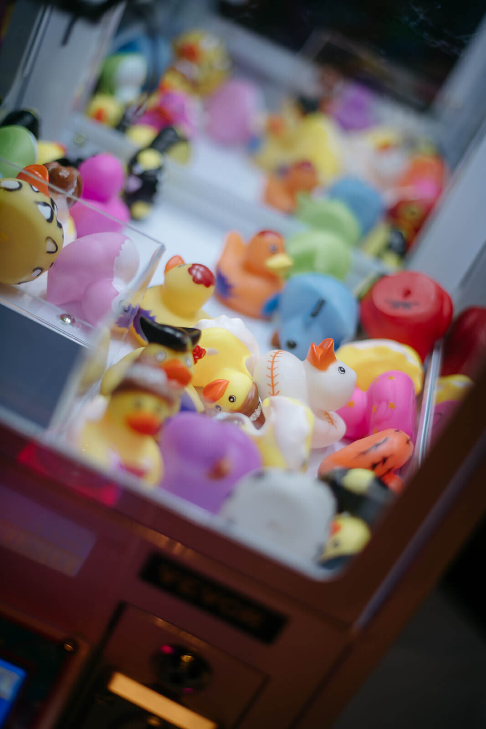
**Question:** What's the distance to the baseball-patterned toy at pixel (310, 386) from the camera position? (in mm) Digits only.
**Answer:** 377

